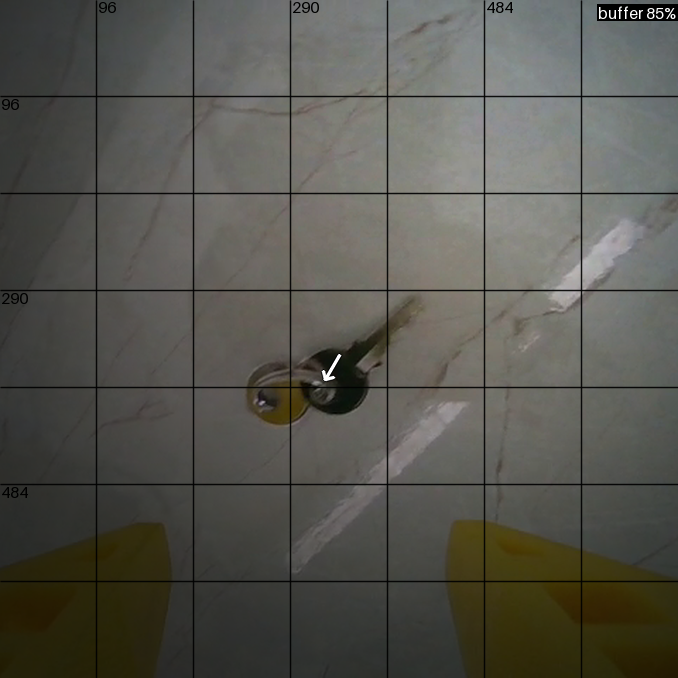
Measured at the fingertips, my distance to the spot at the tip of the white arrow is 3.5 cm.
